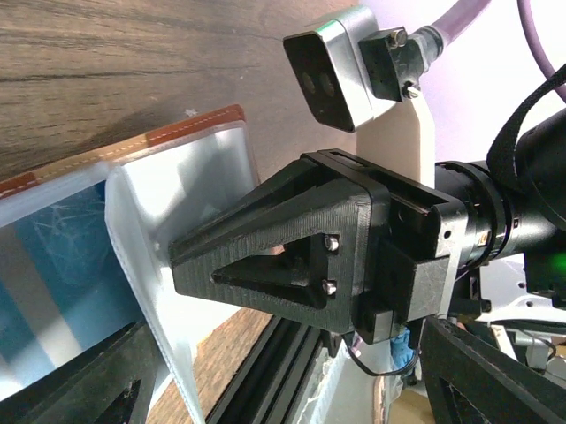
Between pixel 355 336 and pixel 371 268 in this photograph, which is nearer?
pixel 371 268

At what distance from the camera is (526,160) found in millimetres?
153

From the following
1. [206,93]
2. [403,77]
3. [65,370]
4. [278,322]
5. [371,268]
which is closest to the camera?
[65,370]

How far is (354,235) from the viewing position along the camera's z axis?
0.435 feet

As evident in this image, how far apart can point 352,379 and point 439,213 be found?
0.428 m

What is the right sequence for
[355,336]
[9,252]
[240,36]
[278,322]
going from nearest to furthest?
[9,252], [240,36], [278,322], [355,336]

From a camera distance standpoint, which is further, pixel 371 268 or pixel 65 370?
pixel 371 268

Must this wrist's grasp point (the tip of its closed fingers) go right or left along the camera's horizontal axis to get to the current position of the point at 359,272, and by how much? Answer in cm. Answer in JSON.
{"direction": "right", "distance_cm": 2.9}

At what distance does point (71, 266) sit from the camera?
0.108m

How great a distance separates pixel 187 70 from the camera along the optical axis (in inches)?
6.95

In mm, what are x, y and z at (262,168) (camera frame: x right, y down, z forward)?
(-18, -34, 250)

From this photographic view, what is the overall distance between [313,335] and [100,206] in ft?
0.875

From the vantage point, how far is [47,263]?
0.333ft

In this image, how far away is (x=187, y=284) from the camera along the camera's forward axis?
13.6 cm

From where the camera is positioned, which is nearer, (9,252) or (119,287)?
(9,252)

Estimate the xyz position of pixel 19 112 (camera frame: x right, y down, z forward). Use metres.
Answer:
(-0.082, -0.031, 0.105)

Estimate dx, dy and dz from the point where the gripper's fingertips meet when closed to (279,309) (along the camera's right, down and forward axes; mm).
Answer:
(-4, 5, 52)

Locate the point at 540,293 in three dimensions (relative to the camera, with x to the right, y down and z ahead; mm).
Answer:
(149, 46, 201)

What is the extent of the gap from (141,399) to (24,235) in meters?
0.056

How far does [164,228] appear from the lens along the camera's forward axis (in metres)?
0.137

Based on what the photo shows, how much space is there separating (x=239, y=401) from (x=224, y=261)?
13.6cm

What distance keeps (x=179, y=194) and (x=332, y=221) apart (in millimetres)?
63

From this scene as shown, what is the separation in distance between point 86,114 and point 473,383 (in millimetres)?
143

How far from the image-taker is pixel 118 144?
0.128 meters

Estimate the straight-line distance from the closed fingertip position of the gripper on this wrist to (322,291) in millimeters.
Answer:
55

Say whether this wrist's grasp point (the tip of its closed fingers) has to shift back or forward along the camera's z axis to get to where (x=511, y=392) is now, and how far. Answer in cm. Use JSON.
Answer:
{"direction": "back", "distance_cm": 3.7}

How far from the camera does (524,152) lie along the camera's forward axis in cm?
15.5
